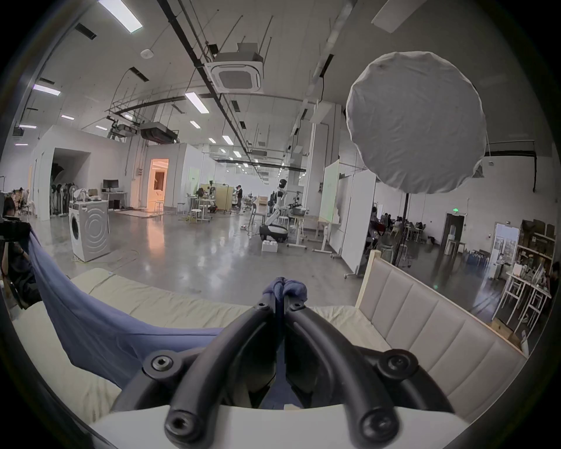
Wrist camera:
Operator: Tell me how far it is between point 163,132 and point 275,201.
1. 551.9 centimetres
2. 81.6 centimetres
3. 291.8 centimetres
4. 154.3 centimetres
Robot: 1
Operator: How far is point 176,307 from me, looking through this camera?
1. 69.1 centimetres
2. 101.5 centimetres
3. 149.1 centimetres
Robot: 1
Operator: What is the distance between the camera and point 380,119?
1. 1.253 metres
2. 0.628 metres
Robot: 2
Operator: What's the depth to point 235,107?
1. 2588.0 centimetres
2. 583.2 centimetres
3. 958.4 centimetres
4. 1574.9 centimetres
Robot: 2
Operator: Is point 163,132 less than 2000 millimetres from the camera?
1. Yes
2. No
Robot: 2
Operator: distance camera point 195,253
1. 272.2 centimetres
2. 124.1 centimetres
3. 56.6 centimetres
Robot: 1
